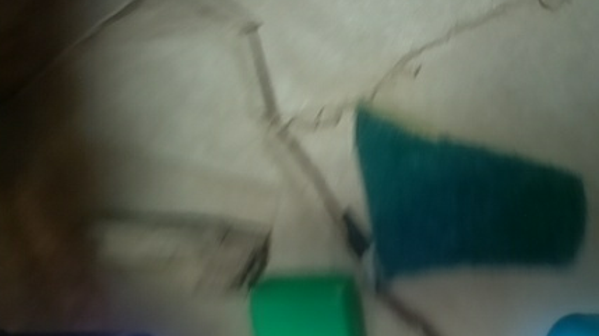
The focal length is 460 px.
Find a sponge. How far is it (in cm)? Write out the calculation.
Position in the image: (472, 208)
Edge pixels: (367, 195), (580, 179)
Size in pixels = √((580 - 367)² + (195 - 179)²) = 214 px
Actual size ≈ 4.8 cm
Depth = focal length × actual size / size in pixels = 460 × 4.8 / 214 = 10.3 cm
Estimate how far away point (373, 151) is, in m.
0.108
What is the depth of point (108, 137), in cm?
14.6
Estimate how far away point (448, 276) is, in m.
0.136
